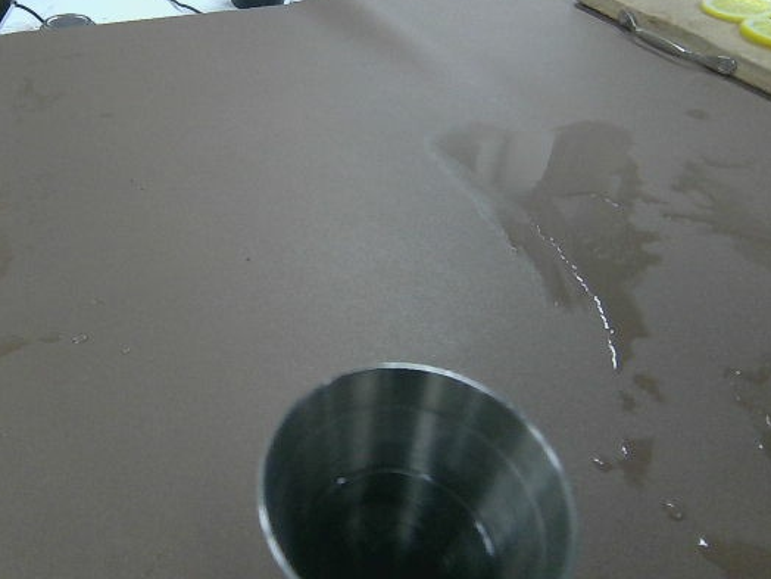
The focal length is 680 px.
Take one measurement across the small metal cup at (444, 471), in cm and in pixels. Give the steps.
Real span ≈ 4.6 cm
Edges: (261, 471), (562, 471)
Span in pixels = 562 - 261 = 301 px
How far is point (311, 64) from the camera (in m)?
0.508
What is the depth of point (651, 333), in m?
0.300
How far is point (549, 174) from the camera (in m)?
0.401
